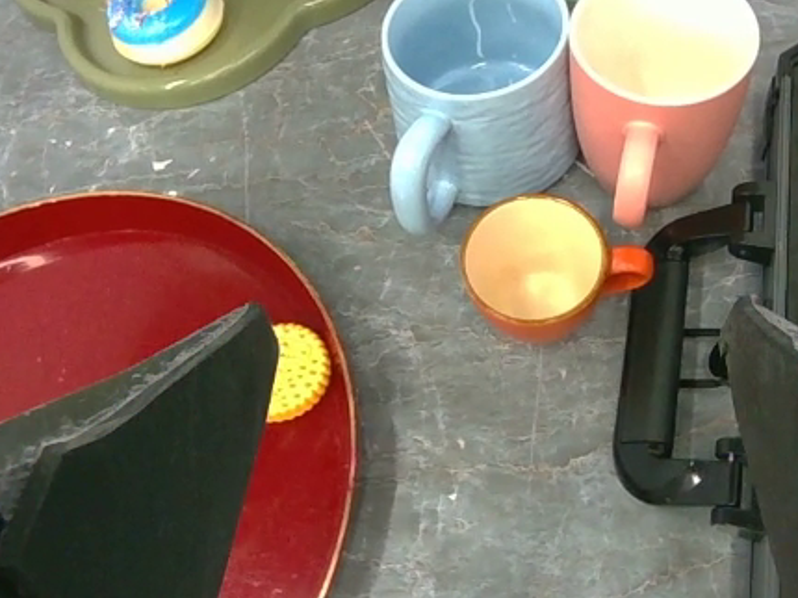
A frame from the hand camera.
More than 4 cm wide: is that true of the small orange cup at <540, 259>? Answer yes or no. Yes.
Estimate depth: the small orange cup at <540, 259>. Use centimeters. 35.3 cm from the camera.
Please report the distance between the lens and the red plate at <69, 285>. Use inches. Roughly 16.7 in.
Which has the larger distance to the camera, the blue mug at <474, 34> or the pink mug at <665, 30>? The blue mug is deeper.
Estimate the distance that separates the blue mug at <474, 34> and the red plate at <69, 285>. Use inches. Approximately 10.0 in.
